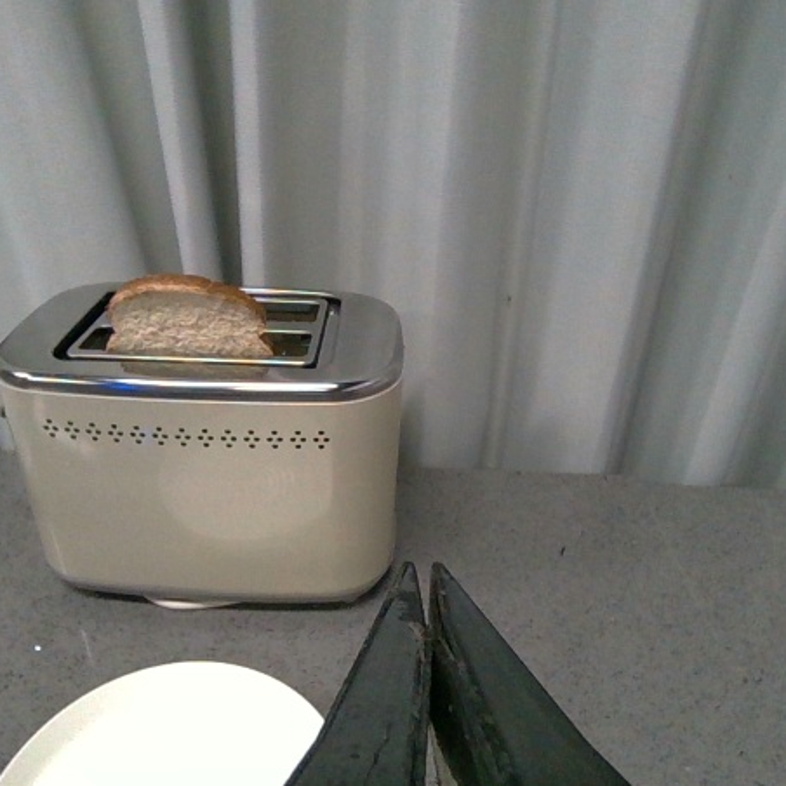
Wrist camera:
Required end-effector translation to the white plate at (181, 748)?
10.3 cm to the left, 28.6 cm down, 17.1 cm forward
What is the lateral distance, with direction, from the gripper tips to the toaster?
9.5 cm to the left
Report the depth value at the toaster.
41.9 cm
